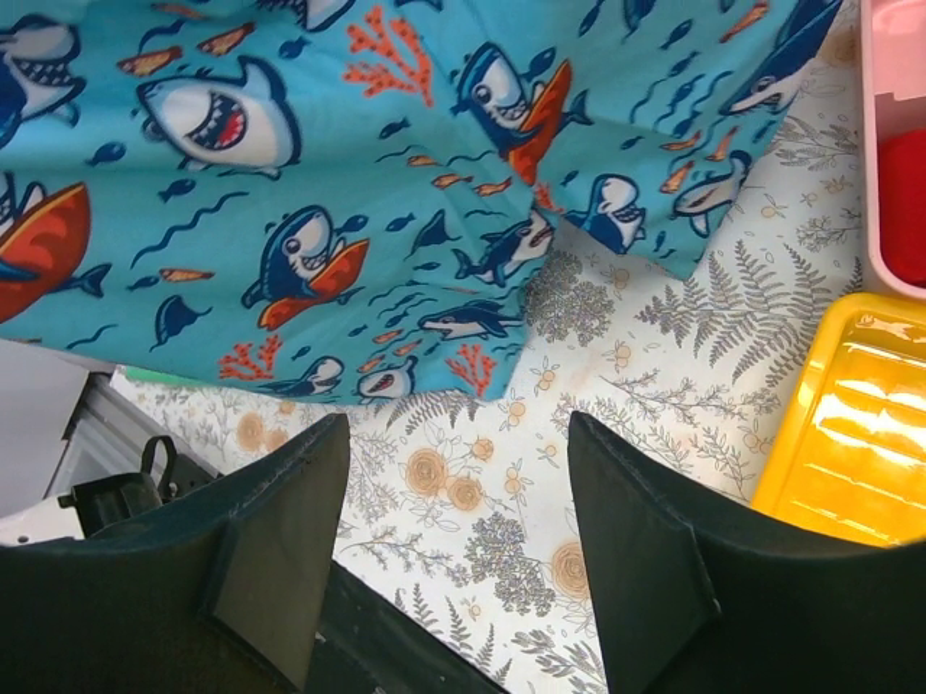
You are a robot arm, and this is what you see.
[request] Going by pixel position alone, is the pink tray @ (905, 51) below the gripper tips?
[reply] no
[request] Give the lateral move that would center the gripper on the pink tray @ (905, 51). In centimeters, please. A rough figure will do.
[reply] right: 29cm
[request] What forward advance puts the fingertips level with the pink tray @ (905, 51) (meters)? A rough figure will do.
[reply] 0.31m
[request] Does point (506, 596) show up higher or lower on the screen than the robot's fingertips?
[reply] lower
